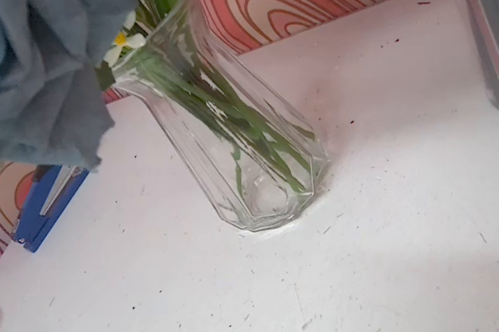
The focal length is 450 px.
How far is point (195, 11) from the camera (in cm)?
30.0
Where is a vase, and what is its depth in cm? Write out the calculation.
Pixel: (247, 144)
Edge pixels: (150, 33), (300, 212)
Size in the image = √((300 - 150)² + (212 - 33)²) = 234 px
True size ≈ 17.4 cm
Depth = focal length × true size / size in the image = 450 × 17.4 / 234 = 33.5 cm
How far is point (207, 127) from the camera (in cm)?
33.6
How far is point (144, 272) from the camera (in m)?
0.475
